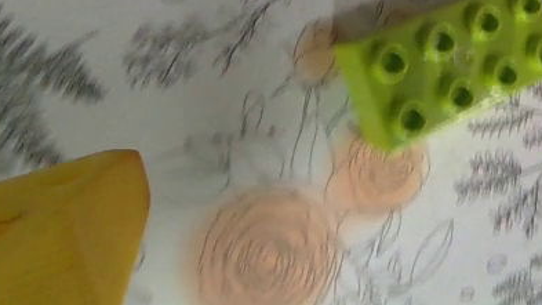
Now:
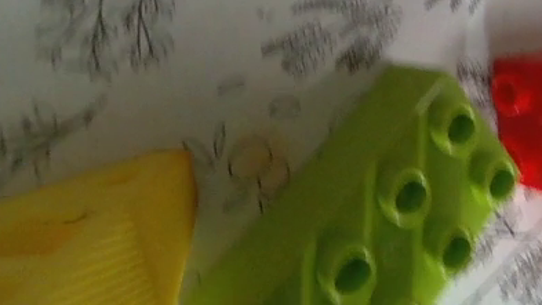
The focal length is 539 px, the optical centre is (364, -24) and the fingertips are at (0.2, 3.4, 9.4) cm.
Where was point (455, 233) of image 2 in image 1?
[507, 64]
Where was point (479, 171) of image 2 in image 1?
[533, 45]
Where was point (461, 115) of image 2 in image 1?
out of view
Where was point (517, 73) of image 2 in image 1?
out of view
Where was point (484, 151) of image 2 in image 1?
[539, 33]
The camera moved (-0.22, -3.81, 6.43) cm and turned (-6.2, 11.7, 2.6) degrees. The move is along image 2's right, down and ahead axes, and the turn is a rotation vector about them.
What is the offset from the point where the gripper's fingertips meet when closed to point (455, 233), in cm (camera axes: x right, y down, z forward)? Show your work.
Match in image 1: (507, 64)
Lens distortion: small
Corrected for the turn = (507, 64) rotated by (6.2, -11.7, -2.6) degrees = (395, -1)
Parallax in y = -1 − 233 = -234 px
Pixels from centre = -1 − (-24) = 23 px
Depth = (focal length × move down − pixels from centre × move ahead) / parallax = (539 × (-3.81) − 23 × 6.43) / (-234) = (-2053.59 − 147.89) / (-234) = -2201.48 / (-234) = 9.4 cm
Right of the camera = (x − centre x) × depth / focal length = (455 − 364) × 9.4 / 539 = 1.6 cm
Down from the camera = (y − centre y) × depth / focal length = (233 − (-24)) × 9.4 / 539 = 4.5 cm
Offset = (right, down, depth) − fingertips = (1.6, 4.5, 9.4) − (0.2, 3.4, 9.4) = (1.4, 1.1, 0.0) cm
Is that point where the fingertips would close? maybe
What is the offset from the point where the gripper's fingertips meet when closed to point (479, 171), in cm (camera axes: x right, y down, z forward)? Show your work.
Match in image 1: (533, 45)
Lens distortion: small
Corrected for the turn = (533, 45) rotated by (6.2, -11.7, -2.6) degrees = (419, -20)
Parallax in y = -20 − 171 = -191 px
Pixels from centre = -20 − (-24) = 4 px
Depth = (focal length × move down − pixels from centre × move ahead) / parallax = (539 × (-3.81) − 4 × 6.43) / (-191) = (-2053.59 − 25.72) / (-191) = -2079.31 / (-191) = 10.9 cm
Right of the camera = (x − centre x) × depth / focal length = (479 − 364) × 10.9 / 539 = 2.3 cm
Down from the camera = (y − centre y) × depth / focal length = (171 − (-24)) × 10.9 / 539 = 3.9 cm
Offset = (right, down, depth) − fingertips = (2.3, 3.9, 10.9) − (0.2, 3.4, 9.4) = (2.1, 0.5, 1.5) cm
Is that point where the fingertips would close? maybe
